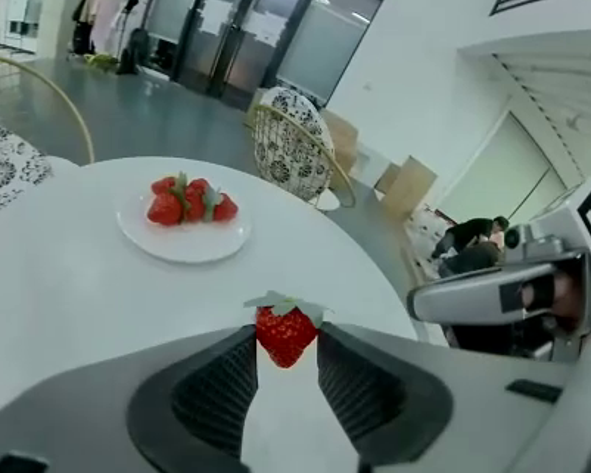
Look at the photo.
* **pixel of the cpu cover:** Cpu cover not found
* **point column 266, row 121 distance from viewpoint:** 2 feet
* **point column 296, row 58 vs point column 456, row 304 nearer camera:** Point column 456, row 304
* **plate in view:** Yes
